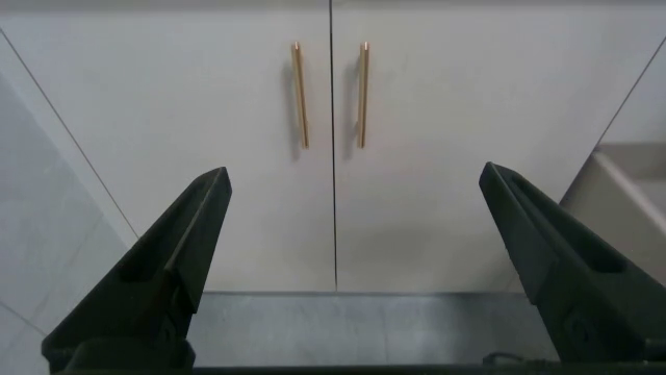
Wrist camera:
**Need depth of the spot at [374, 327] from the camera. (Unit: inches) Digits only.**
35.7

**By how much does the camera's distance to the spot at [563, 193] exceed its distance to the spot at [97, 69]? (Unit: inches) Digits only.**
6.3

**how far away is the spot at [505, 150] from the camera in this shot
(Unit: inches) Digits only.**
20.5

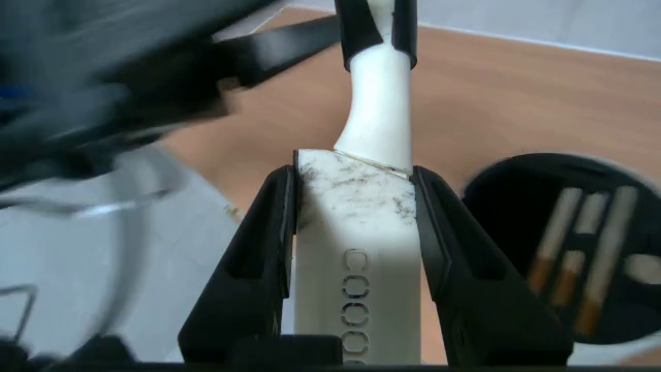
**Need depth of the spot at [483, 137] from the camera. (Unit: inches) Digits only.**
21.2

**how far away is the spot at [438, 355] from the camera in this shot
(Unit: inches) Digits only.**
14.4

